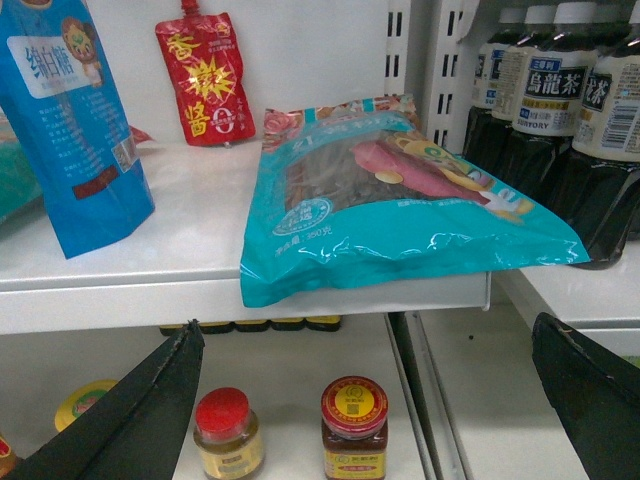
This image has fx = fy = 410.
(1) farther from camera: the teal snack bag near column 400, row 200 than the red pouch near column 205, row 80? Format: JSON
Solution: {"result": false}
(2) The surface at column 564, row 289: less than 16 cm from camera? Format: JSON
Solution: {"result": false}
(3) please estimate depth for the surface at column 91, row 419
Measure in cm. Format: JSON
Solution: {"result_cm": 7}
